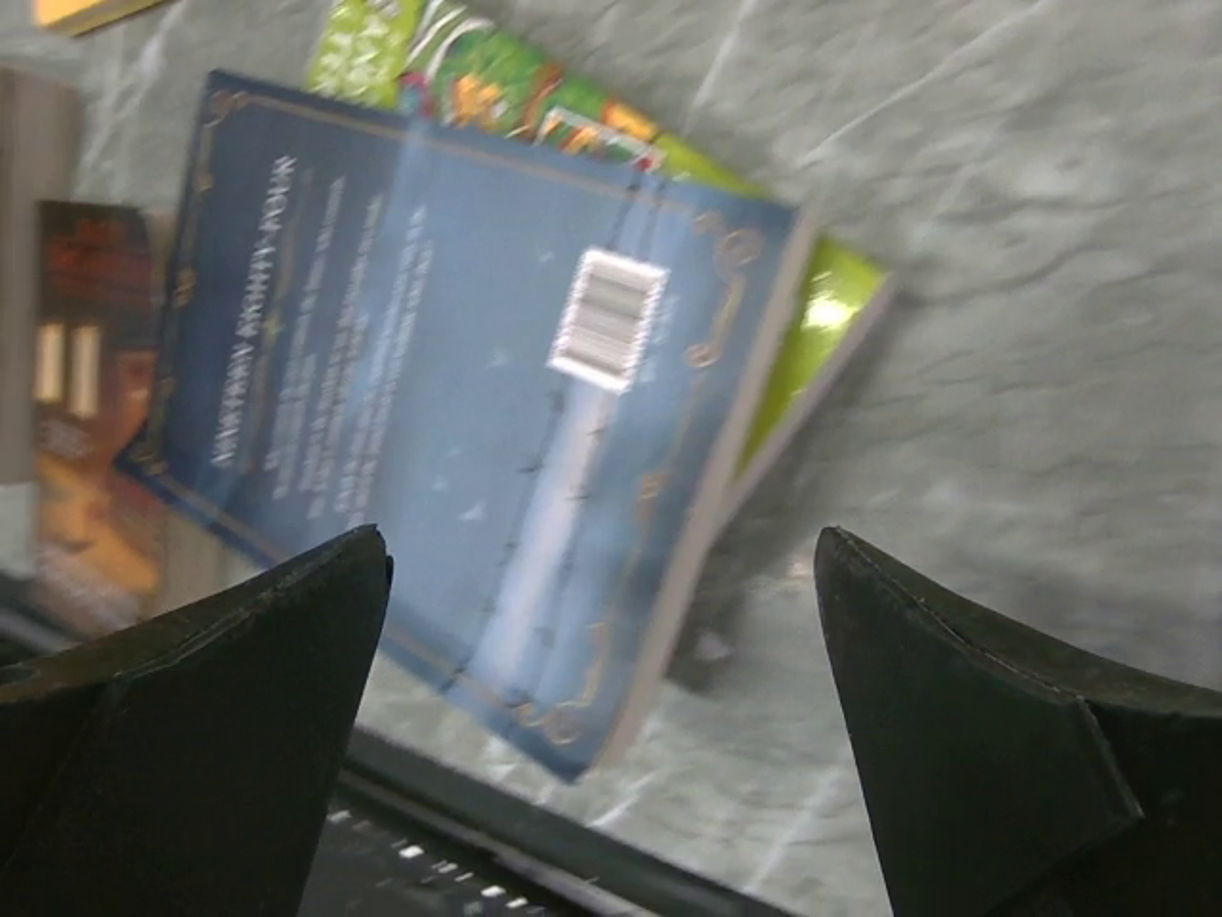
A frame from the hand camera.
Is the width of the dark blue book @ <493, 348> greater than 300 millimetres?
nope
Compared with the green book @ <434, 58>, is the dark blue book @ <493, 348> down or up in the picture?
down
